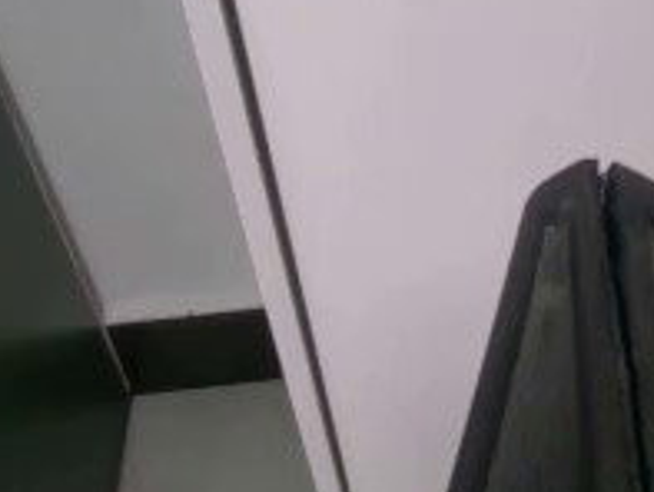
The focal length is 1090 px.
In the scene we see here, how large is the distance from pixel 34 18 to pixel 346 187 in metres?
0.377

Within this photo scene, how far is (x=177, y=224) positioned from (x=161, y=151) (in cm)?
6.5

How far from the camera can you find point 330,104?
323mm

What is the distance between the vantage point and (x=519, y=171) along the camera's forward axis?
1.118 ft

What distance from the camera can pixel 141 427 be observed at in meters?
0.851

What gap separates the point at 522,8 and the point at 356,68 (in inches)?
1.96

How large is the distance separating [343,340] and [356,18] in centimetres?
13.5

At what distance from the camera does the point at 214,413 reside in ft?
2.768

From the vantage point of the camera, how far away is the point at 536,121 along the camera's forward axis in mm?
328

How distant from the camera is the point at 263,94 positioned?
0.321 m

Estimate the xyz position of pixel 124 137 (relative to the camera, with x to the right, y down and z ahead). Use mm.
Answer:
(-125, -68, 725)

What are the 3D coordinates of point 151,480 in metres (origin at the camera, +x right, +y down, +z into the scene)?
(-0.123, 0.168, 0.817)

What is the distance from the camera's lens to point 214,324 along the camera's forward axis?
83.1cm

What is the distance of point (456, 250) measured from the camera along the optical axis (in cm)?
36.6

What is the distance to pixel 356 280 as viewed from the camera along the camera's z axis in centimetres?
37.6

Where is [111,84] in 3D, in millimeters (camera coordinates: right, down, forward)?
(-128, -97, 695)
